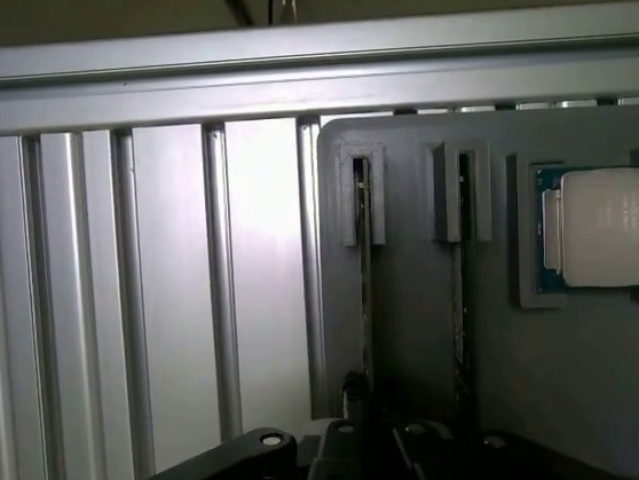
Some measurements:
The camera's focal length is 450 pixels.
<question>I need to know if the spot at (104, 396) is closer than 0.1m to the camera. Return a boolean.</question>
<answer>False</answer>
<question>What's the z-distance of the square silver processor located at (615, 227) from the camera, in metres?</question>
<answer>Roughly 0.158m.</answer>
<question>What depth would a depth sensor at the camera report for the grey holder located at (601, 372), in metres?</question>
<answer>Roughly 0.172m.</answer>
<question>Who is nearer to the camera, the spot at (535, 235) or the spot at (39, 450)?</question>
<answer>The spot at (535, 235).</answer>
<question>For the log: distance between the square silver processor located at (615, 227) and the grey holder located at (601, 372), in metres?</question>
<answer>Roughly 0.058m.</answer>
